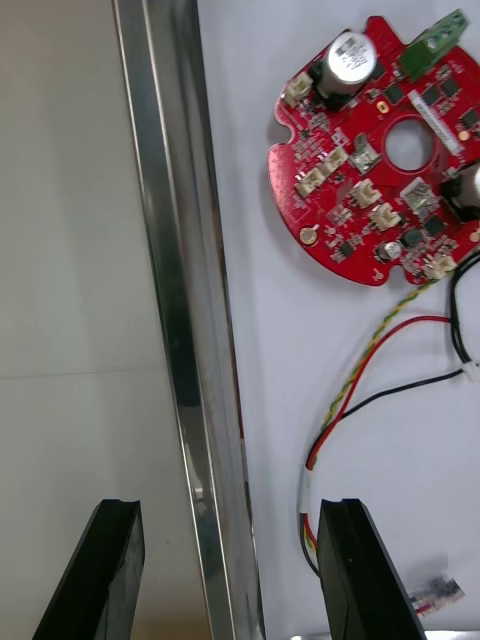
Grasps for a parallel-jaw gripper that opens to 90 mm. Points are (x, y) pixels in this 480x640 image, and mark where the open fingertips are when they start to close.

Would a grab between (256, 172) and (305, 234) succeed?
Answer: No

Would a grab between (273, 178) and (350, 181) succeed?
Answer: No

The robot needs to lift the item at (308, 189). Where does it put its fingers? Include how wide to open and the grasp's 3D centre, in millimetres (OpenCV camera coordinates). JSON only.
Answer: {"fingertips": [[285, 145], [347, 206]], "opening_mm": 31, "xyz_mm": [31, -51, 141]}

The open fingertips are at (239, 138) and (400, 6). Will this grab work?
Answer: Yes

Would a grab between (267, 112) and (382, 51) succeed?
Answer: Yes

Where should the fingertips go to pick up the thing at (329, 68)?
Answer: [[293, 33], [356, 135]]

